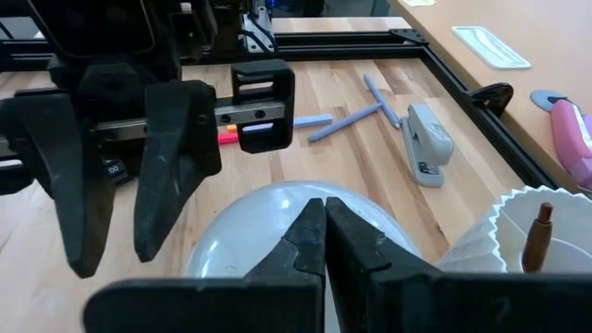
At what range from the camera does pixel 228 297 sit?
0.112ft

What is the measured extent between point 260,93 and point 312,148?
0.532 ft

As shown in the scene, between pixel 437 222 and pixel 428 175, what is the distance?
0.053 meters

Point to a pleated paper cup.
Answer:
[486, 244]

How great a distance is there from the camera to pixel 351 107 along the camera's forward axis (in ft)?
1.219

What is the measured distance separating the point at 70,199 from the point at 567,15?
31.44 inches

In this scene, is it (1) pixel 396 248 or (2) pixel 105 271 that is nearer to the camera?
(1) pixel 396 248

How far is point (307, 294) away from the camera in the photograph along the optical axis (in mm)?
34

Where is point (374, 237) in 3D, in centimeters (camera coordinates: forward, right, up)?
(7.4, 1.9, -1.8)

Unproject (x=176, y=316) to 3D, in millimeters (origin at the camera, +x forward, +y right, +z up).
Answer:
(35, -14, -18)

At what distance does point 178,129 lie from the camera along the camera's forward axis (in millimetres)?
133

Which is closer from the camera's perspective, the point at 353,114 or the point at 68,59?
the point at 68,59

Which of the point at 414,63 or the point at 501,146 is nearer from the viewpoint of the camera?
the point at 501,146

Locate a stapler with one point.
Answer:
[425, 143]

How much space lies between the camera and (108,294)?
0.112ft

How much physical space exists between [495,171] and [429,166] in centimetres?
7.2

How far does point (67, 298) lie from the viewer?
8.88 inches

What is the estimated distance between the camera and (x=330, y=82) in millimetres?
397

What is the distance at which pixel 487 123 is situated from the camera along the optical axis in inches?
14.37
